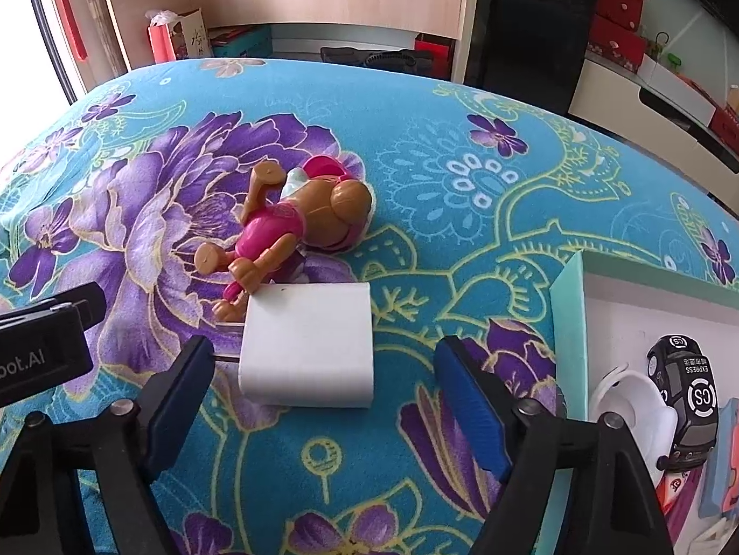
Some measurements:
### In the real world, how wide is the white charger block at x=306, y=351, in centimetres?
Roughly 4 cm.

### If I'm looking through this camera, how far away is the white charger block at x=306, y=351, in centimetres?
Roughly 10 cm.

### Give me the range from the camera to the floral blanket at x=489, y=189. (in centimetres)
Roughly 17 cm.

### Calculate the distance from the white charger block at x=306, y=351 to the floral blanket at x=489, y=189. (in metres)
Roughly 0.14 m.

